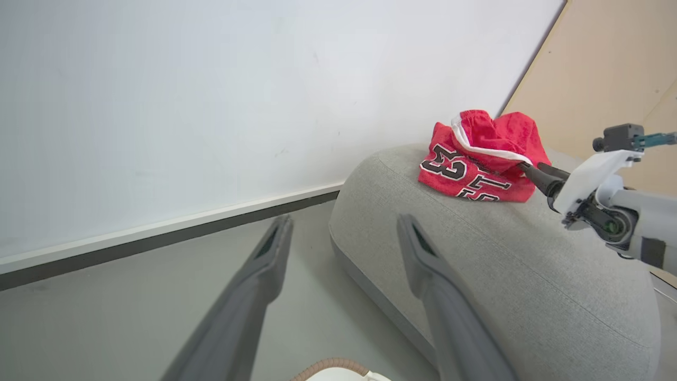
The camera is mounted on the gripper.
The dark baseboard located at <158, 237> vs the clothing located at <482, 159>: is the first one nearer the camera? no
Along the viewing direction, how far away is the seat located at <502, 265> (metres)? 0.374 m
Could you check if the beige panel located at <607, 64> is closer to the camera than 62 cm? no
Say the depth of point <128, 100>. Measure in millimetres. 396 mm
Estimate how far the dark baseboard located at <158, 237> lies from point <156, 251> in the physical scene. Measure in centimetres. 3.4 cm
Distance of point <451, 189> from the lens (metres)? 0.434 m
